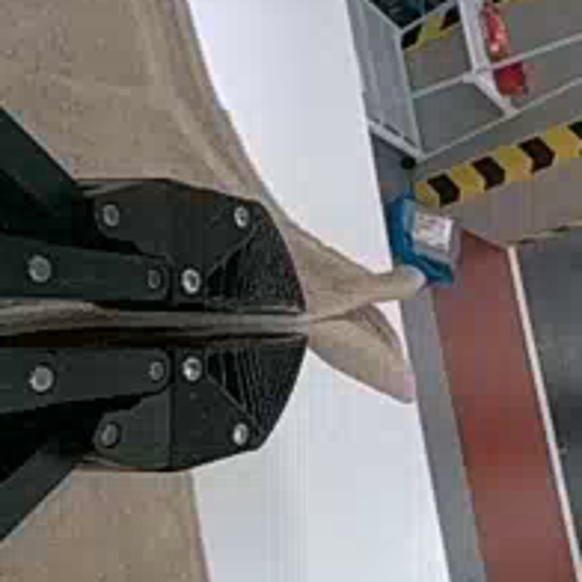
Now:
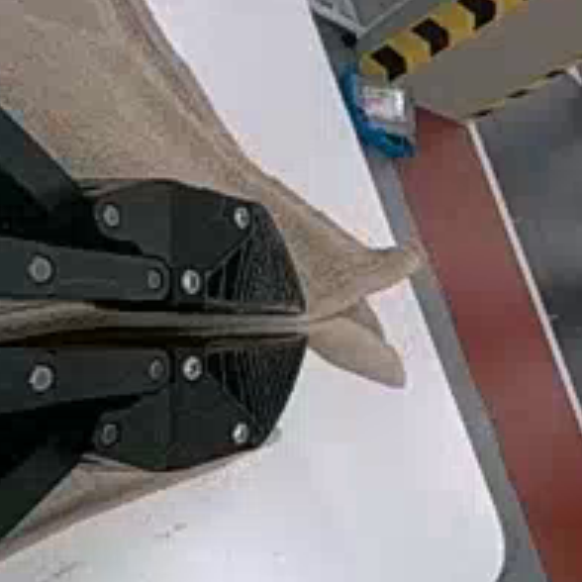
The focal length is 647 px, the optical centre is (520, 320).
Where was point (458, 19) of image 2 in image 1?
[516, 161]
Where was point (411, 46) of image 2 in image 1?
[467, 178]
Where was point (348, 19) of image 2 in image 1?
[412, 146]
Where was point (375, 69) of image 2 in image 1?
[429, 194]
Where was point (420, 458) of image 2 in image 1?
out of view
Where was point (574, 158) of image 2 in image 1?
out of view
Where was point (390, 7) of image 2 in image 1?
[453, 141]
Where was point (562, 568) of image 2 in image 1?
out of view
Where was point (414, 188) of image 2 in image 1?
[446, 310]
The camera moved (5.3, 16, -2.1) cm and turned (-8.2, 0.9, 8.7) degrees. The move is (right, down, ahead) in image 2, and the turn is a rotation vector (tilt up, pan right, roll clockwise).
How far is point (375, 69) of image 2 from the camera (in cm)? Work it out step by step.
In image 1: (429, 194)
Lens distortion: small
Corrected for the turn = (429, 194) rotated by (8.2, -0.9, -8.7) degrees = (389, 111)
Disparity in y = 111 - 69 = 42 px
Pixels from centre = 111 - 320 = -209 px
Depth = (focal length · move down - pixels from centre · move ahead) / disparity = (647 · 16 - (-209) · (-2.1)) / 42 = (10352 - 438.9) / 42 = 9913.1 / 42 = 236.0 cm
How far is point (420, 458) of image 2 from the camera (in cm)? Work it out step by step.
In image 1: out of view, so can't triangulate
Depth ≈ 46.9 cm
